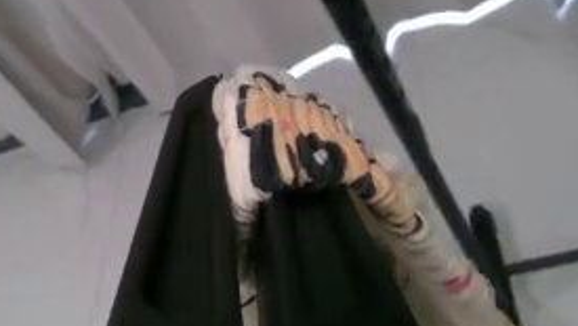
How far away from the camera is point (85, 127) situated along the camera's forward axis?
1.843 m

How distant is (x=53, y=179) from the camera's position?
72.43 inches

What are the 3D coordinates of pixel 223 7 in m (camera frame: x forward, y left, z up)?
(1.586, 0.155, 0.364)

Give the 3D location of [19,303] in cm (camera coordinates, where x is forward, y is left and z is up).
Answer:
(162.1, 66.0, -35.0)

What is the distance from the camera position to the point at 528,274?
1242mm

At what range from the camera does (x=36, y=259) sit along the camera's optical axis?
1.688 m

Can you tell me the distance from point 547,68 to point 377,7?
383 mm

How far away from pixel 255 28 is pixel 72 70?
501 mm

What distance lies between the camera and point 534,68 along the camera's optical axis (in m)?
1.480

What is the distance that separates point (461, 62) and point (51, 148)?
1.042 meters

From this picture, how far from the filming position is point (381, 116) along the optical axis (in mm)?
1551

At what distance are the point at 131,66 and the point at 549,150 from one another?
95.4cm

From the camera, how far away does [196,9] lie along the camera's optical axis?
1.588 m

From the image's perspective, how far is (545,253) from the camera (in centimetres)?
125.0

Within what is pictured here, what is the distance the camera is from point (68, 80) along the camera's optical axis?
1745 mm

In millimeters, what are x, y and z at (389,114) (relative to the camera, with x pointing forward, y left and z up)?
(788, -108, 54)
